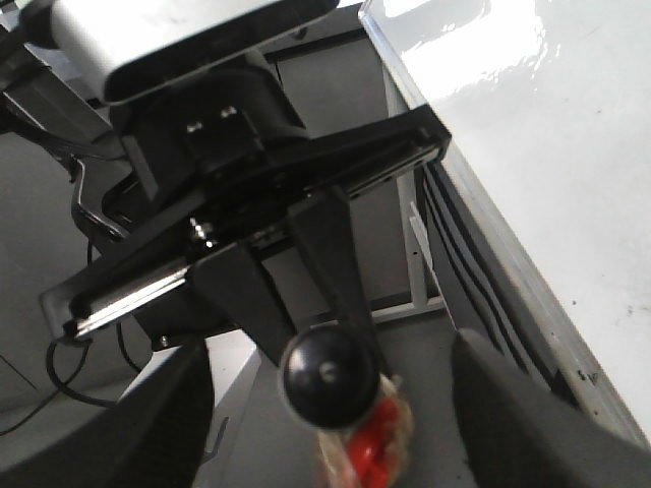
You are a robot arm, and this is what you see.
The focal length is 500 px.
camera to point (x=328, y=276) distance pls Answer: ~6.4 inches
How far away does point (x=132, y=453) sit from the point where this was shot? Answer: ~2.9 inches
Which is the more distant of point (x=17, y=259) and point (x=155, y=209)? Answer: point (x=17, y=259)
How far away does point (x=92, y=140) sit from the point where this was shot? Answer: ~15.1 inches
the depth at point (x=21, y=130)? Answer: ~13.3 inches
